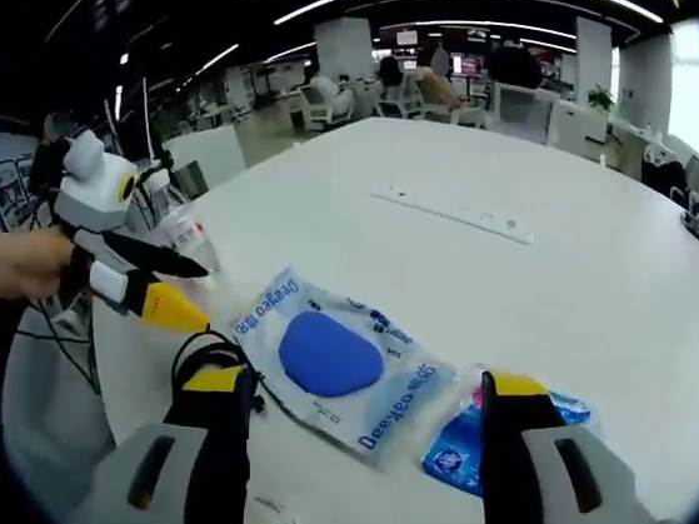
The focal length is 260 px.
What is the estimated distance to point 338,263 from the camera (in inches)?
13.69

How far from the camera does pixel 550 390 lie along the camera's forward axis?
6.65 inches

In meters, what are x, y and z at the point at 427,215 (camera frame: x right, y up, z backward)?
(0.123, 0.073, -0.401)

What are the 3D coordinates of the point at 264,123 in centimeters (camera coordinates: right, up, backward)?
(-182.0, 290.0, -479.5)

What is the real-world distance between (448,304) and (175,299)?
25.5 centimetres

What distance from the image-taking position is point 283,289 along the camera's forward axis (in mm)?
297

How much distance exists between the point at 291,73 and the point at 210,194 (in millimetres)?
5534

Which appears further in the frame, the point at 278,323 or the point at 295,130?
the point at 295,130

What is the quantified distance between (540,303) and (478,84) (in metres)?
3.416

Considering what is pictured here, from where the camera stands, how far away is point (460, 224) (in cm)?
37.1

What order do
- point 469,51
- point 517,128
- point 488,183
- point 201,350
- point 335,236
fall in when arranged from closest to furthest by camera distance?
point 201,350
point 335,236
point 488,183
point 517,128
point 469,51

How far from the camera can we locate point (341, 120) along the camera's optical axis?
9.517ft

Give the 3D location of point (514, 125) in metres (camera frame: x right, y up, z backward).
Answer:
(1.109, 0.926, -1.355)

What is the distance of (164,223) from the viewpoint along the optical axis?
279mm

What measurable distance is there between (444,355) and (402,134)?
0.745 meters

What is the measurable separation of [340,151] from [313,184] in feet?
0.694

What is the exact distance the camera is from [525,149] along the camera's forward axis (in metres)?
0.599

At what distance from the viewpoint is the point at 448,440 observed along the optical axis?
0.158 meters

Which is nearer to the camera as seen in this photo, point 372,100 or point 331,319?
point 331,319

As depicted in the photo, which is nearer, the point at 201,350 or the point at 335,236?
the point at 201,350

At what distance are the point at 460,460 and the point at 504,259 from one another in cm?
25.2

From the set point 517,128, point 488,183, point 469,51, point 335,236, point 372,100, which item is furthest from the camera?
point 372,100

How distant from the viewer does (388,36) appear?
2.483m
